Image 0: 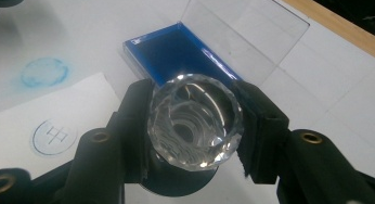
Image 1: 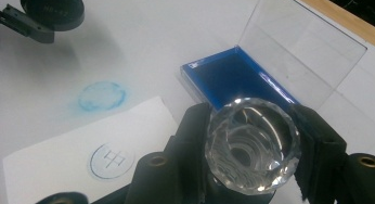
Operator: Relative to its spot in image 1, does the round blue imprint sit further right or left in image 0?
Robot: left
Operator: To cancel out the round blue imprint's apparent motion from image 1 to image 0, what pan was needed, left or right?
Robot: left
